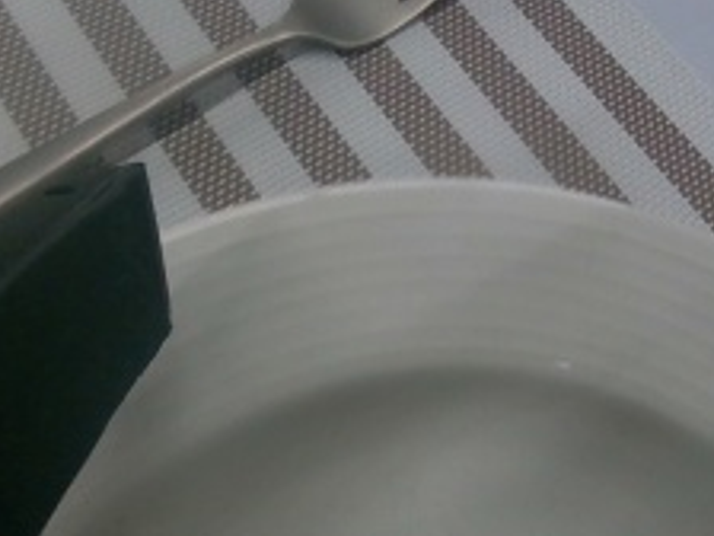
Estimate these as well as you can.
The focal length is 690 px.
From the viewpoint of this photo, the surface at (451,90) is 16.2 centimetres away.
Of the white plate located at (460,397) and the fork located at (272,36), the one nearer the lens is the white plate.
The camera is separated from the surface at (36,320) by 7.0 centimetres.
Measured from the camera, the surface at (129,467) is 10.9 centimetres away.
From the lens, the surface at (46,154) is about 16.0 centimetres away.
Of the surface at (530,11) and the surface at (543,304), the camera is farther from the surface at (530,11).
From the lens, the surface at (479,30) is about 16.7 centimetres away.
